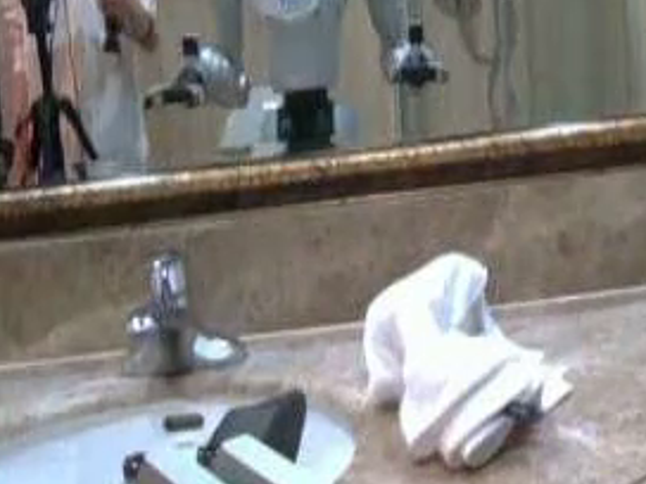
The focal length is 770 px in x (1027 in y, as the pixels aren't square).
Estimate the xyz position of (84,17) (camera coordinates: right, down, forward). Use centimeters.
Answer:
(-63.2, -45.8, 216.7)

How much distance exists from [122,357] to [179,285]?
16.0cm

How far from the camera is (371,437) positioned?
737 millimetres

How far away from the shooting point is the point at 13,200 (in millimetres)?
1047

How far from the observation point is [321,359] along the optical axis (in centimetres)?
93.2

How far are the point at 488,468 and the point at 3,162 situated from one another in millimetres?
1838

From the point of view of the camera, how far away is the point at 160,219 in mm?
1041

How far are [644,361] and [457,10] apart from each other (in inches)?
103.11

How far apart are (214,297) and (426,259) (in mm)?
278

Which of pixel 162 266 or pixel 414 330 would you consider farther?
pixel 162 266

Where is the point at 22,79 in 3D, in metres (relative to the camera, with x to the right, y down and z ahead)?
(-0.774, -0.325, 2.141)

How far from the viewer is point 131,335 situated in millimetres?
970

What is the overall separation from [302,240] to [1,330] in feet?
1.327

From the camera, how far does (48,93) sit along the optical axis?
7.028 ft

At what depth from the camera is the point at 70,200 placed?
1.022 meters

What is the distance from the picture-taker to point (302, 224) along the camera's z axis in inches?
39.75

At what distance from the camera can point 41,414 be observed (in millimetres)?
954

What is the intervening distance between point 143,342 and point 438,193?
38.2cm

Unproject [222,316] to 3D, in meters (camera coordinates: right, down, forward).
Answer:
(-0.126, 0.072, 1.043)
